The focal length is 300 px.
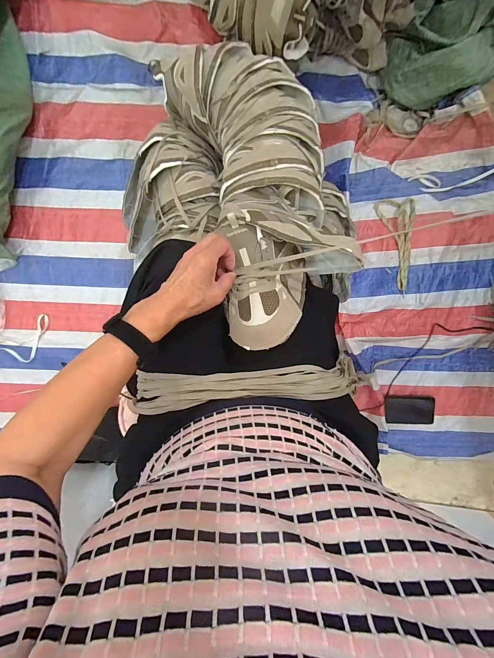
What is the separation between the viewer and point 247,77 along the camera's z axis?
1.526 feet

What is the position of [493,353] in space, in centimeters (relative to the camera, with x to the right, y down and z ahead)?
(62.3, 6.3, 75.7)

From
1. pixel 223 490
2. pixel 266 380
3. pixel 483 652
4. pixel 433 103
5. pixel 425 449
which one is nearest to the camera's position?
pixel 483 652

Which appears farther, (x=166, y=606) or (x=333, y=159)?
(x=333, y=159)

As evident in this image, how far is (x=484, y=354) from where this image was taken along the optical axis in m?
0.763

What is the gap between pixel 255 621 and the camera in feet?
0.513

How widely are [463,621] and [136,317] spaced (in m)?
0.346

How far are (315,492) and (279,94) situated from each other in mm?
551

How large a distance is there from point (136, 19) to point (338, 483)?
0.988 meters

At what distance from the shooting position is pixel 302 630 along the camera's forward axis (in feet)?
0.508

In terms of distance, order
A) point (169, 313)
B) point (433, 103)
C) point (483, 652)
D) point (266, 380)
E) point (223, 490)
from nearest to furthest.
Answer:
point (483, 652) → point (223, 490) → point (169, 313) → point (266, 380) → point (433, 103)

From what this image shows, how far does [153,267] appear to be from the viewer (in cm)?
46.3

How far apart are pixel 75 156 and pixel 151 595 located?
87.0 cm

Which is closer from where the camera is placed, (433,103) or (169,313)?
(169,313)

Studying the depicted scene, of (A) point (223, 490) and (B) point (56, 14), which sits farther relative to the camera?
(B) point (56, 14)

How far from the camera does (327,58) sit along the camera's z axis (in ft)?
2.250

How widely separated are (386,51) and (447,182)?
12.50 inches

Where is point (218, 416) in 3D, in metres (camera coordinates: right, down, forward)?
(-0.035, 0.108, 0.367)

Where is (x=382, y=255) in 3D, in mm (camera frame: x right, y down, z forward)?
(337, -182, 746)

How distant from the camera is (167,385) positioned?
42.8 centimetres

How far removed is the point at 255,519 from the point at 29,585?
14.2 cm

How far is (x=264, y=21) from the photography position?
0.498 m

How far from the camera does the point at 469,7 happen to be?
578 mm
